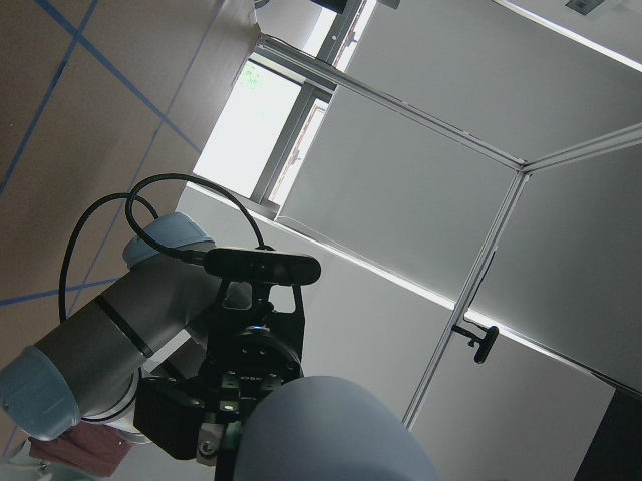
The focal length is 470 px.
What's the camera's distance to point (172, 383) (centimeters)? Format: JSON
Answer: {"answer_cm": 35.8}
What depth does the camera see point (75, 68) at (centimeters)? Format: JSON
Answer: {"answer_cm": 62.3}
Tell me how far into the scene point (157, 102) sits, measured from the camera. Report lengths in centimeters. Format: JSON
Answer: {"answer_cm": 89.0}
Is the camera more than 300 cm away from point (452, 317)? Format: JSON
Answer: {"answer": false}
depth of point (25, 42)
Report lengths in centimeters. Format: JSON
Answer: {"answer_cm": 52.4}
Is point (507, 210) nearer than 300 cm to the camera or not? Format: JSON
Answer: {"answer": true}
